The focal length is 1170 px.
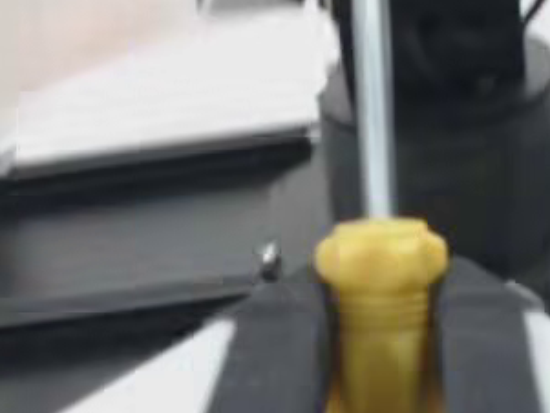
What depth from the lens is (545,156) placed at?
0.555 m

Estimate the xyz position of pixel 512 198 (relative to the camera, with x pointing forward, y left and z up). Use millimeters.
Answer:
(550, -113, 4)

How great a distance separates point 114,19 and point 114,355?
0.290 m

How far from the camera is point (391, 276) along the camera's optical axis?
116 mm

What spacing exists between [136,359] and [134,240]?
125 millimetres

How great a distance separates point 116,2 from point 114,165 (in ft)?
0.373

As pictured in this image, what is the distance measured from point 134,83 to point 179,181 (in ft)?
0.338

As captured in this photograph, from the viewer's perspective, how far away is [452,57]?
1.712 ft

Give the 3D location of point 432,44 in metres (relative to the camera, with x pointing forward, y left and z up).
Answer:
(0.517, -0.069, 0.071)

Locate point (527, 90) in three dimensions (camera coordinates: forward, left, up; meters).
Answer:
(0.545, -0.118, 0.055)

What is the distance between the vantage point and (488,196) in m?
0.545

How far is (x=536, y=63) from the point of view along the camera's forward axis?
1.863 ft

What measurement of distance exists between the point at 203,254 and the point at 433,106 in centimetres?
18.6

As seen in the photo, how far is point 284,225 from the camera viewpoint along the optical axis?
62.8 cm

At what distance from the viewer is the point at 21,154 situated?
2.609ft

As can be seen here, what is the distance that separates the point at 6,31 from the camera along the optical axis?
0.783 metres

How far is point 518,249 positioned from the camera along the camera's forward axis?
557 mm
